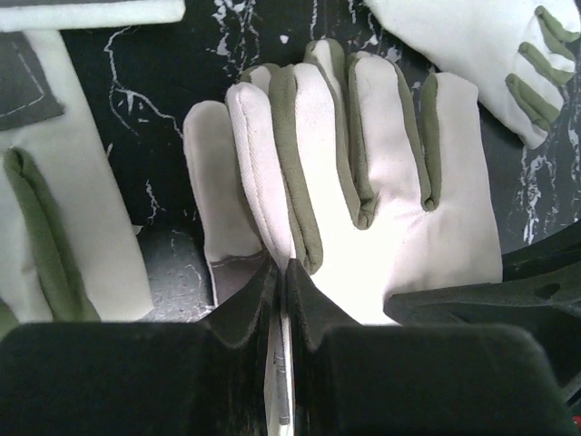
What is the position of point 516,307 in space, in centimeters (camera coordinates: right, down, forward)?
(9.9, 3.7, 15.0)

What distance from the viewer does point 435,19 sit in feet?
0.783

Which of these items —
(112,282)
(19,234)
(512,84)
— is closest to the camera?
(19,234)

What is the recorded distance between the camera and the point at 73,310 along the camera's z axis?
0.144 meters

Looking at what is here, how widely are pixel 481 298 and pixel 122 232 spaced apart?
6.37 inches

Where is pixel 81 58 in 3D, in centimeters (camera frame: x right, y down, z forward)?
(-8.4, -6.7, 14.5)

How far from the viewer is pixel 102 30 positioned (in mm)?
148

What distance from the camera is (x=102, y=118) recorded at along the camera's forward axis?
15.2 cm

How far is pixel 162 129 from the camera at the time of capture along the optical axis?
16.5cm

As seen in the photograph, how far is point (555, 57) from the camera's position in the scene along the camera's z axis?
0.322m

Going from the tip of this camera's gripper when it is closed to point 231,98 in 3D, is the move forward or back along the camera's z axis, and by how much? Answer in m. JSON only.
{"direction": "back", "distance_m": 0.018}

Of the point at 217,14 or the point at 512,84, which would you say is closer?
the point at 217,14

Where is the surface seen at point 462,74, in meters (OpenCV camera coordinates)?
(0.130, -0.106, 0.256)

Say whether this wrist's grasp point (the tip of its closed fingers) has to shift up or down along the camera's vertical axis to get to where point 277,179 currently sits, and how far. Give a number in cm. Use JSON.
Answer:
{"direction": "up", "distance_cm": 3.5}

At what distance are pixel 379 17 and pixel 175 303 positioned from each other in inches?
7.99

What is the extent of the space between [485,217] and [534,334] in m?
0.056

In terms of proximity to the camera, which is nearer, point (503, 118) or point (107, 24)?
point (107, 24)

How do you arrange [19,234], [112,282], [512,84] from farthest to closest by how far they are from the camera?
[512,84] > [112,282] > [19,234]

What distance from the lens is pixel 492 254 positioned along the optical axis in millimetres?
168

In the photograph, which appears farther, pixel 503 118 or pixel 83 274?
pixel 503 118

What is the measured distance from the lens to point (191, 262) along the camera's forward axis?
0.180 m

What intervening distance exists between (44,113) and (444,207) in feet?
0.593

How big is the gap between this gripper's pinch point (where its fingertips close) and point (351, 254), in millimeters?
39

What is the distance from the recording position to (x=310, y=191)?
152mm

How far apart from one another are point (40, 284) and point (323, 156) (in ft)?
0.410

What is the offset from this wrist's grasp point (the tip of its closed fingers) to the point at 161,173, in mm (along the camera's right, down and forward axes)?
(-57, -41, 18)

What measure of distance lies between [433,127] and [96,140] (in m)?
0.155
